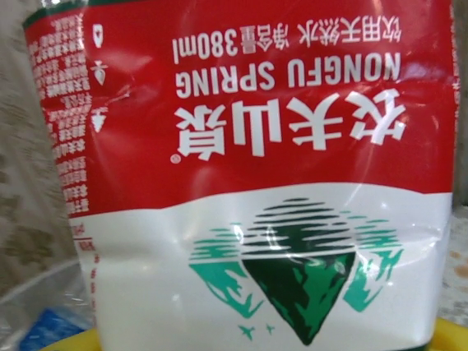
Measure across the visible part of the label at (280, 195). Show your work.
Real size ≈ 7.4 cm
Opposite edges: (65, 195), (451, 195)
Apparent size = 451 - 65 = 386 px
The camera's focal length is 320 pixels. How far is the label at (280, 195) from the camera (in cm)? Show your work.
Distance = focal length * real size / apparent size = 320 * 7.4 / 386 = 6.1 cm
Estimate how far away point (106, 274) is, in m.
0.060
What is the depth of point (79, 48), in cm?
5.9
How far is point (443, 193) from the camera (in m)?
0.059
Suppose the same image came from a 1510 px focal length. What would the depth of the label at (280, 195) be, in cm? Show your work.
Distance = focal length * real size / apparent size = 1510 * 7.4 / 386 = 28.9 cm
